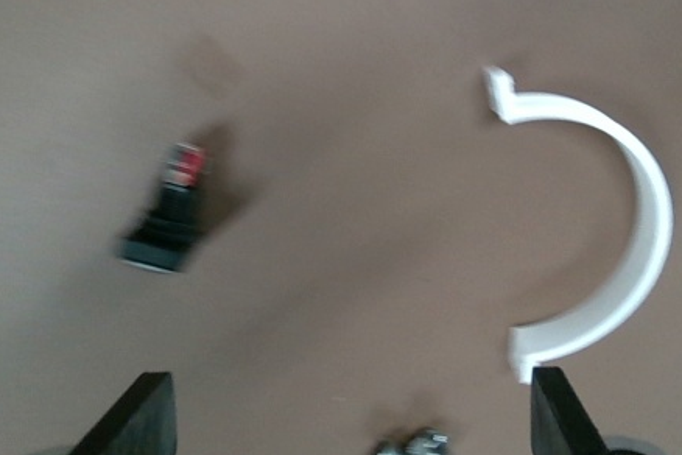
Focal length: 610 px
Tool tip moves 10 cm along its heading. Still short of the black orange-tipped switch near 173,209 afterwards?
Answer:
Yes
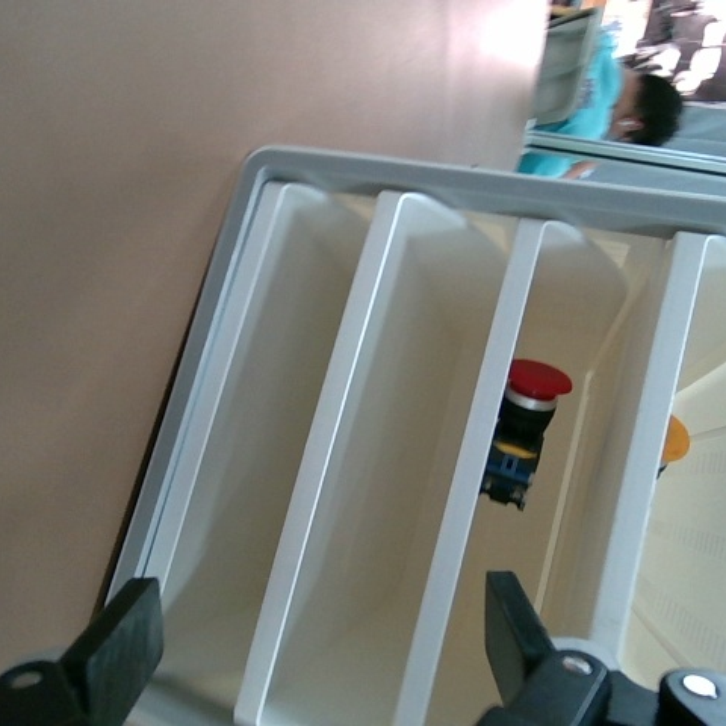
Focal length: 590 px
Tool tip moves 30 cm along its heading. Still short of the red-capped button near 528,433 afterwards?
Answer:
No
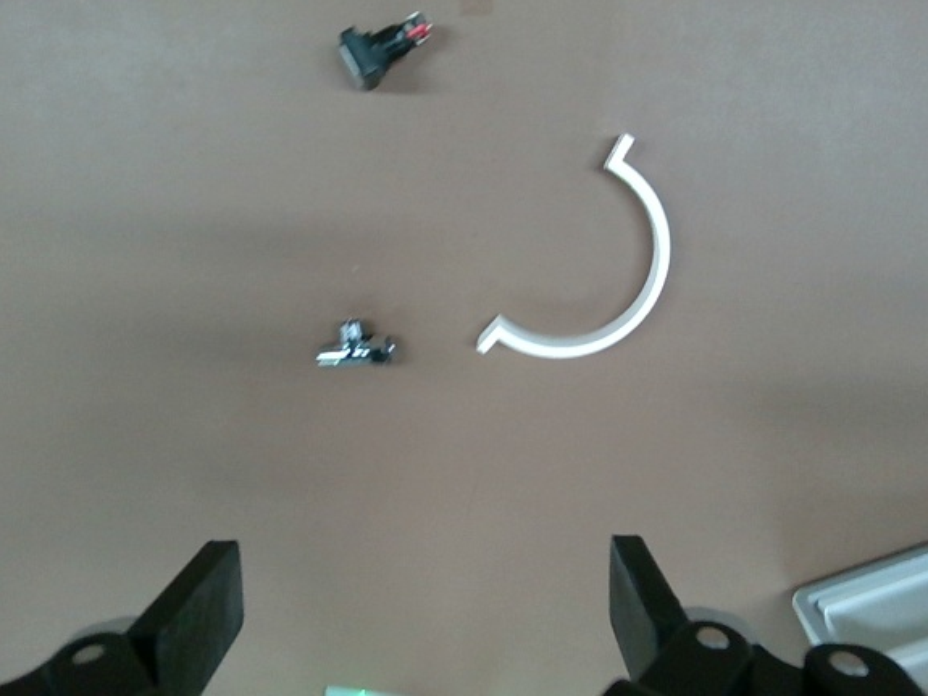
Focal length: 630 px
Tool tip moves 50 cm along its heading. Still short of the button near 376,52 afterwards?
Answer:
No
